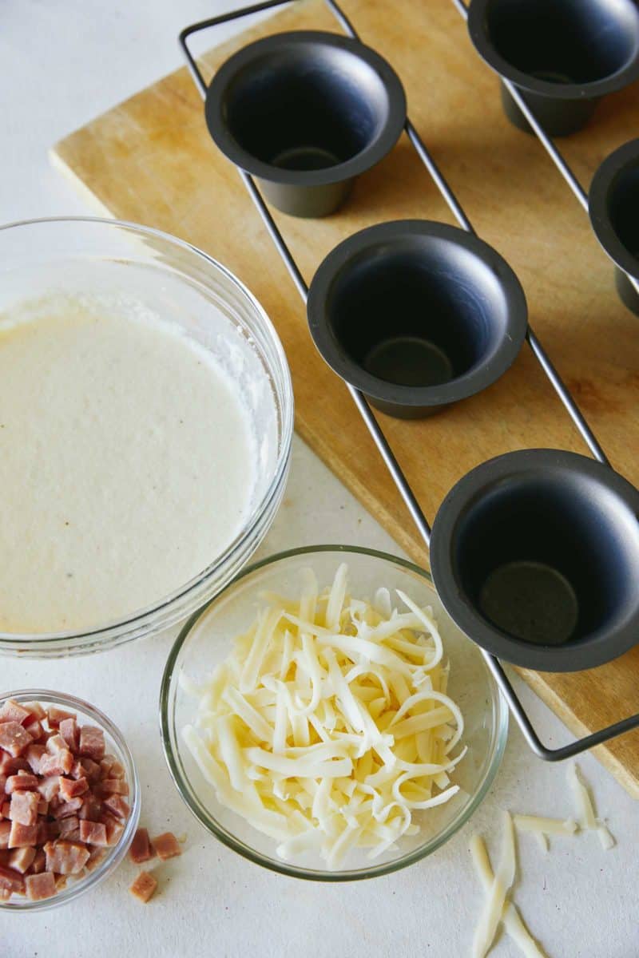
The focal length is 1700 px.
I'm about to grab the glass mixing bowl at 361,583. How wide is it, in cm? Leave out the unit.
14.2
Judging by the image, how wide do you think the bowl rim at 286,865 is, in cm? Leave out the unit.
13.5
how wide is the glass bowl of shredded cheese at 330,714, more than 6 centimeters? (yes/no)
yes
